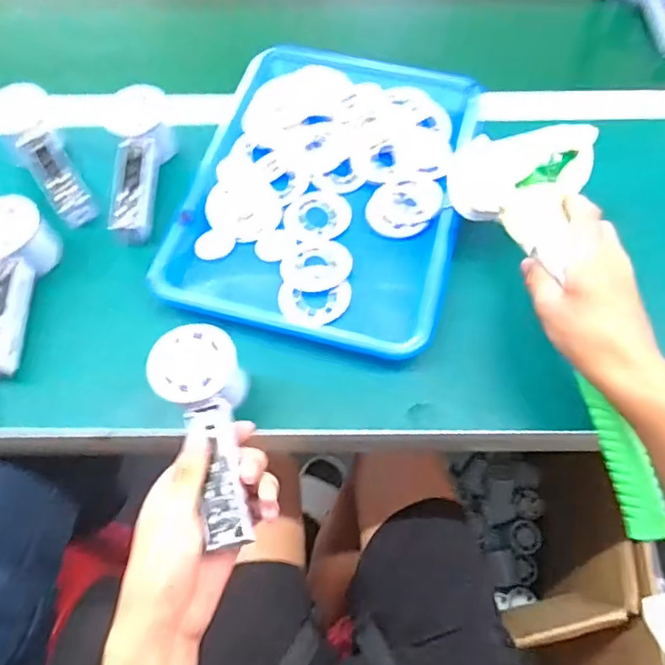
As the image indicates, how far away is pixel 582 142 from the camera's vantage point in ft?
1.46

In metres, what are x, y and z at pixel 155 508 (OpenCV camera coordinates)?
(-0.114, 0.114, 0.357)

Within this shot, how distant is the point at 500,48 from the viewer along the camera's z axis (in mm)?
1131

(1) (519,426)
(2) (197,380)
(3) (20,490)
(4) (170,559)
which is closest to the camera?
(4) (170,559)

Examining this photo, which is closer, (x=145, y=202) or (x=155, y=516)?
(x=155, y=516)

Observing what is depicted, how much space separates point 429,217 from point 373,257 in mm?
72

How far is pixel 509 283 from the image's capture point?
46.4 centimetres

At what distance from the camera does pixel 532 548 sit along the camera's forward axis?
3.192 feet

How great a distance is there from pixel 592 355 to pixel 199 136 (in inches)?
16.59

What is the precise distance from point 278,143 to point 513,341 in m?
0.30

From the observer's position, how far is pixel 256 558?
0.54 meters

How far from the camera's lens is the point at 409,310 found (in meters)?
0.47

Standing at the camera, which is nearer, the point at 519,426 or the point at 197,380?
the point at 197,380

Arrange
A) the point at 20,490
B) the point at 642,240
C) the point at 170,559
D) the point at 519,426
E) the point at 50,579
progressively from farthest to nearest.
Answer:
the point at 642,240 > the point at 50,579 > the point at 20,490 > the point at 519,426 > the point at 170,559

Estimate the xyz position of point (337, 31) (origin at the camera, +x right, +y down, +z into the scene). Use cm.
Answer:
(1.0, -67.9, 124.6)

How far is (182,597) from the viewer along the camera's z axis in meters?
0.34

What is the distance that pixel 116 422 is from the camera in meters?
0.52

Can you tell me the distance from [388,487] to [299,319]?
304mm

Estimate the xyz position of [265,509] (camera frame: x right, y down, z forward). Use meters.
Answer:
(-0.046, 0.120, 0.374)

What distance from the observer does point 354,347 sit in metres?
0.47

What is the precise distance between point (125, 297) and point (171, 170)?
0.446 ft

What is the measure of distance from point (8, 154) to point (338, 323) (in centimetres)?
36.8
